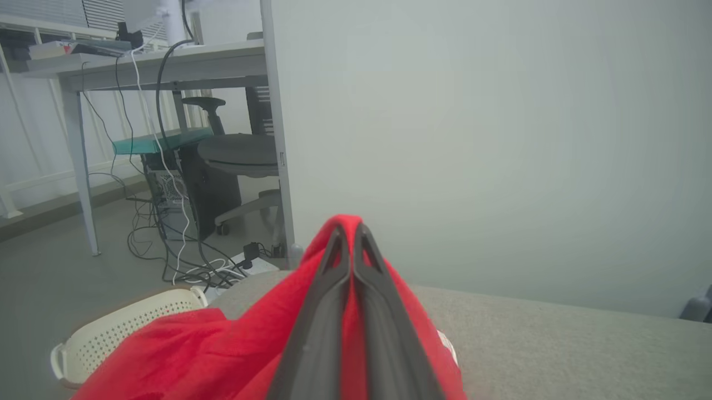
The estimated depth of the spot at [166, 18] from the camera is 0.73 meters.
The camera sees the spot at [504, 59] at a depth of 0.50 meters.
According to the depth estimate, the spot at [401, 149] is 0.61 meters from the camera.
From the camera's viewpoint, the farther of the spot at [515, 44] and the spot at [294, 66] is the spot at [294, 66].
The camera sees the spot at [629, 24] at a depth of 0.43 meters.
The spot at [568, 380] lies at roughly 0.25 meters from the camera.
